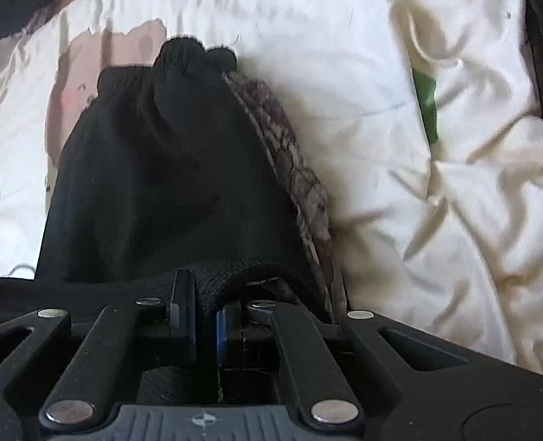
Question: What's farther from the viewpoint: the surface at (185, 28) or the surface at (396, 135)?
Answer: The surface at (185, 28)

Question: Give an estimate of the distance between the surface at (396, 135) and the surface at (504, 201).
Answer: 7.4 centimetres

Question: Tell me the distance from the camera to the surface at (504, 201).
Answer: 19.7 centimetres

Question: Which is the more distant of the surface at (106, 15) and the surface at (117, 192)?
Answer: The surface at (106, 15)

